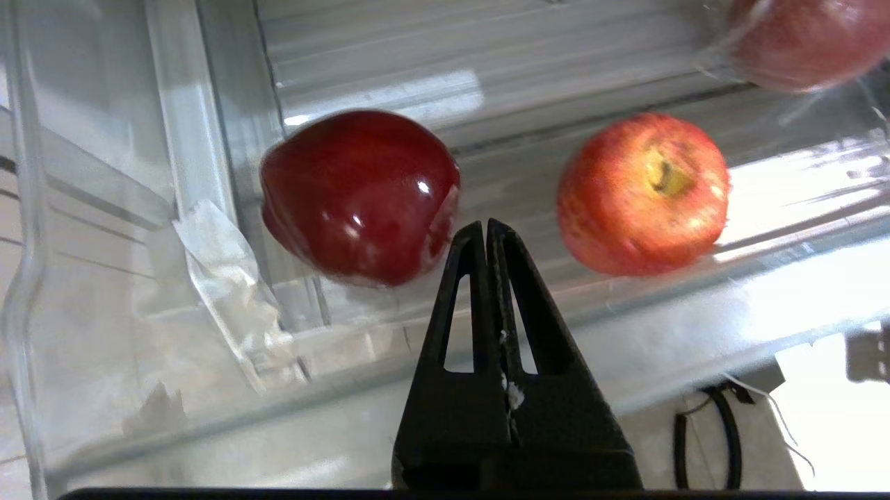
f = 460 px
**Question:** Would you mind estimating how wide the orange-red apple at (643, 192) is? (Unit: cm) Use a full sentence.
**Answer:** A gripper closing on the orange-red apple at (643, 192) needs an opening of about 7.1 centimetres.

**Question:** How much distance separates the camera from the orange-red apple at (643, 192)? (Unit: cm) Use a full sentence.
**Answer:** In camera coordinates, the orange-red apple at (643, 192) has a depth of 18.6 centimetres.

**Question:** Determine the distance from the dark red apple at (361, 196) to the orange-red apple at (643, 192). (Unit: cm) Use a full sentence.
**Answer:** Going straight from the dark red apple at (361, 196) to the orange-red apple at (643, 192) covers 11.4 centimetres.

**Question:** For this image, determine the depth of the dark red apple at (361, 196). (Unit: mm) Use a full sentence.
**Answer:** The depth of the dark red apple at (361, 196) is 177 millimetres.

